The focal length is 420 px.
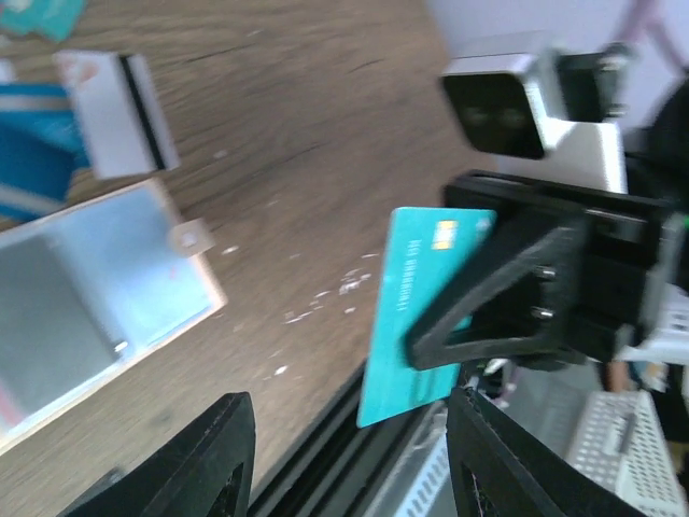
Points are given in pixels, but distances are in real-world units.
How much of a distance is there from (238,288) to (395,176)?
243mm

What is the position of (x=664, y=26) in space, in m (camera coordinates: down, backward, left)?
(-0.288, -0.511, -0.386)

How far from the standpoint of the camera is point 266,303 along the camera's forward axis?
1.131ft

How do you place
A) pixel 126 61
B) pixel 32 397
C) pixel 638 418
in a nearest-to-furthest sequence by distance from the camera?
pixel 32 397 → pixel 126 61 → pixel 638 418

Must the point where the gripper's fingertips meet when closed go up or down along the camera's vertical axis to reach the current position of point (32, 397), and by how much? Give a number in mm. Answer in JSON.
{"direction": "down", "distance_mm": 38}

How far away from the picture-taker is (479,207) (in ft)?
0.628

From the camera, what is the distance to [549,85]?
14.3 centimetres

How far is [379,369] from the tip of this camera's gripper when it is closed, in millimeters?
61

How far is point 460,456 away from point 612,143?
140 millimetres

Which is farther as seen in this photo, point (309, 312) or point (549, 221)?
point (309, 312)

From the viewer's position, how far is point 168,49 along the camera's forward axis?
323 millimetres

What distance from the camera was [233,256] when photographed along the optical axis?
33.2cm

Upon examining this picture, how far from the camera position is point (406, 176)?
50.1 cm

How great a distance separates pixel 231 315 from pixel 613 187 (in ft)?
0.850

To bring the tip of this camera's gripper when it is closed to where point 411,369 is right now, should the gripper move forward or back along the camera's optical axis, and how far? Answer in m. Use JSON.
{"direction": "forward", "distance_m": 0.070}

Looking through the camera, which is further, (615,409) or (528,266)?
(615,409)

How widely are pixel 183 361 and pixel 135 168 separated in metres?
0.138

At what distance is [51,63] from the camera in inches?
10.46

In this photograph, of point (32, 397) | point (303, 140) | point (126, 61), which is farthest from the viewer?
point (303, 140)

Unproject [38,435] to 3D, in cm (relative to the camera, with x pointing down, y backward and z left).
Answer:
(9.7, -23.2, 17.3)

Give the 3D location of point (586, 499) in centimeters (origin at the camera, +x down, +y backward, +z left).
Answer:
(3.0, -5.2, -3.0)

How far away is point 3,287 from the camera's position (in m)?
0.230

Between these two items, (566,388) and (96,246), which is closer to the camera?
(96,246)

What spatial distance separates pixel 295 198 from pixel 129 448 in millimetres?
230

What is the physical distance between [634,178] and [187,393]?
295 millimetres

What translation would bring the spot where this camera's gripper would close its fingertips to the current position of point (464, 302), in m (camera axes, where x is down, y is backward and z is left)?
(-0.020, -0.061, -0.042)

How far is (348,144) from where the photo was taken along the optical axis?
0.442 m
